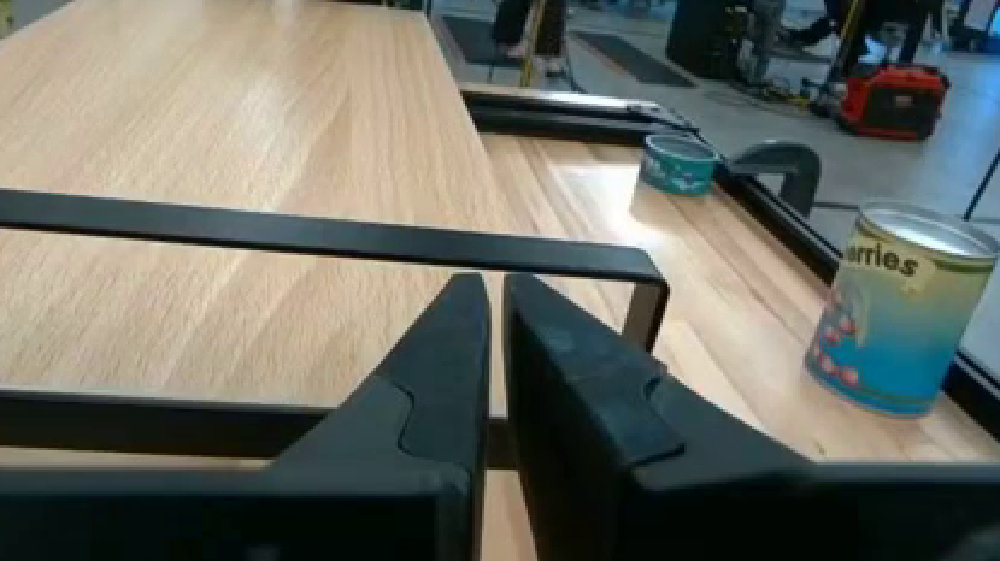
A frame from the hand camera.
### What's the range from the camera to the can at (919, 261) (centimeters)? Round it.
39 centimeters.

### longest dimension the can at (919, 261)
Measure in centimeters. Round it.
11 centimeters.

